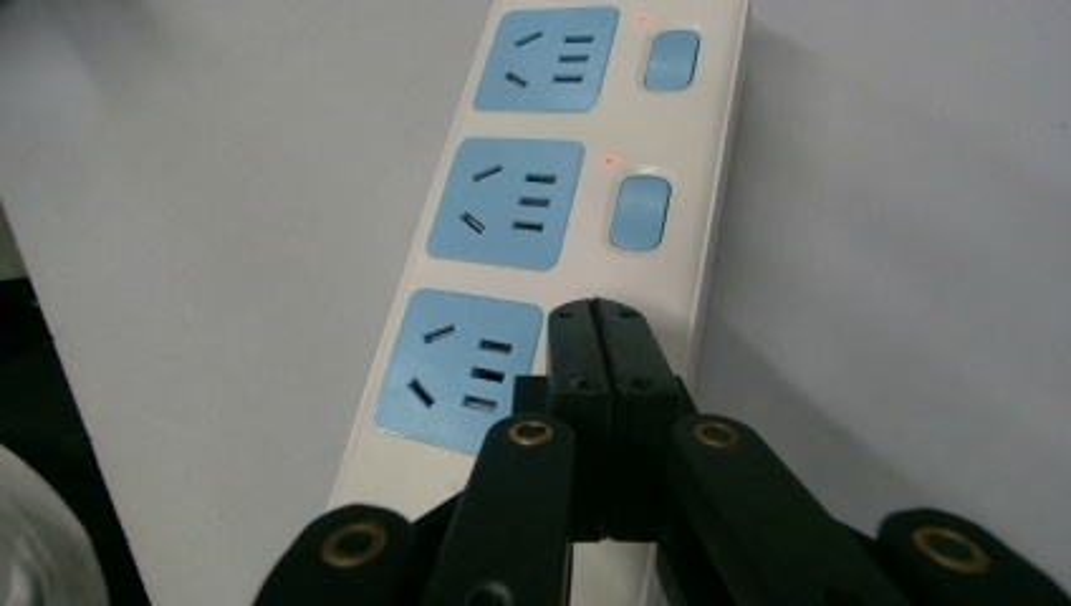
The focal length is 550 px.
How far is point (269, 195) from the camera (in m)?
0.200
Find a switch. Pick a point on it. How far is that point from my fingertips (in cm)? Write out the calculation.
Where the fingertips would meet: pixel (578, 334), depth ≈ 11.2 cm
Switch: pixel (637, 228), depth ≈ 11.9 cm
Ahead = object depth - fingertip depth = 11.9 - 11.2 = 0.7 cm
Right of the fingertips ≈ 1.3 cm
Down from the fingertips ≈ -2.3 cm
Straight-line distance = √(ahead² + right² + down²) = √(0.7² + 1.3² + (-2.3)²) = 2.7 cm
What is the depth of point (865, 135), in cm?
14.2
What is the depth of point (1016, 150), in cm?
13.0
